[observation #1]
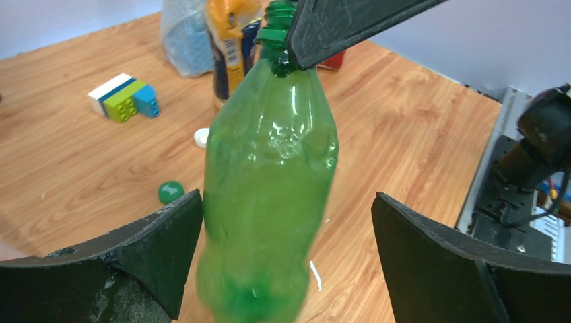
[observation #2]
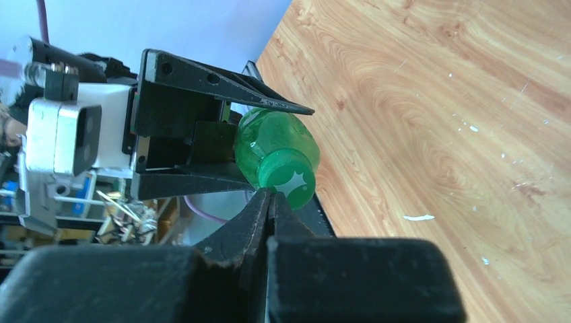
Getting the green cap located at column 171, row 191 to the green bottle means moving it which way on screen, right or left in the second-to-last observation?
Right.

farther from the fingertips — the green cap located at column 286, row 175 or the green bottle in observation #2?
The green bottle.

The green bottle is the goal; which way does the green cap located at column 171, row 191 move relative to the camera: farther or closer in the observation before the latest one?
Closer.

